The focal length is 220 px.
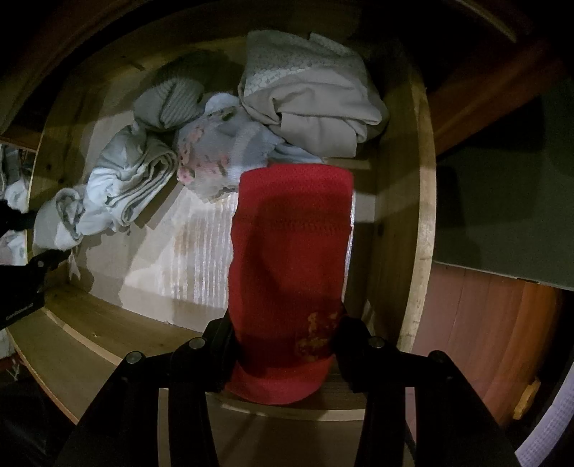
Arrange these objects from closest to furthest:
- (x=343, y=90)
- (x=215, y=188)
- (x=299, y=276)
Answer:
1. (x=299, y=276)
2. (x=343, y=90)
3. (x=215, y=188)

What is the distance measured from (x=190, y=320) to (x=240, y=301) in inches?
4.80

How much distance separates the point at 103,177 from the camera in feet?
0.39

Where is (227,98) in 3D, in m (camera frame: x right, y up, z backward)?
(-0.045, 0.113, -0.142)

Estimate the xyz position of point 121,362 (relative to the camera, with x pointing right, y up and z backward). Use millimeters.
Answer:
(-65, -47, -60)

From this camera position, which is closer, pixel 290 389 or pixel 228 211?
pixel 290 389

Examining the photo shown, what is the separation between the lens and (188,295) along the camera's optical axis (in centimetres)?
17.9

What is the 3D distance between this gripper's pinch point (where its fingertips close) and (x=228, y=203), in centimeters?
9.4

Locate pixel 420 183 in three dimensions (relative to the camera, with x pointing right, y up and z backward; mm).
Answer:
(68, 30, -94)

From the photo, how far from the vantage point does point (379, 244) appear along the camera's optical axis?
0.15m

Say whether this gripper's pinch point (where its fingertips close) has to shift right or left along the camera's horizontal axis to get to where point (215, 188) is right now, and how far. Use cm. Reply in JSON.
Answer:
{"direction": "left", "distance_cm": 5.4}

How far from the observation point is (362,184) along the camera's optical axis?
16.3 centimetres

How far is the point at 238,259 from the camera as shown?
90mm

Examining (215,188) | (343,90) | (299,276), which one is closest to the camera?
(299,276)

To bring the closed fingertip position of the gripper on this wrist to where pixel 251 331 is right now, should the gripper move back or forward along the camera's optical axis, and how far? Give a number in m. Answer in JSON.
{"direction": "back", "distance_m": 0.042}

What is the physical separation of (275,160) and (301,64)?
0.239ft

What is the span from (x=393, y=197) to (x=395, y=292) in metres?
0.06

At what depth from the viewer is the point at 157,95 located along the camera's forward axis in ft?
0.41

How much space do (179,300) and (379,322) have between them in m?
0.17

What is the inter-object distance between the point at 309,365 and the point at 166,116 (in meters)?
0.19

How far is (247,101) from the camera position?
4.91 inches

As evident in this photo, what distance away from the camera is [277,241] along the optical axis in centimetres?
8.6

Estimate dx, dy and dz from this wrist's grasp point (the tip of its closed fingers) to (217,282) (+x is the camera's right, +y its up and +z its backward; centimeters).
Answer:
(-5.8, 0.3, -4.7)

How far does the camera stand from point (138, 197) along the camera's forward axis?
0.15 m

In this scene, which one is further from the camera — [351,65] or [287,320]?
[351,65]

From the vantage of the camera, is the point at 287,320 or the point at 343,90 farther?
the point at 343,90
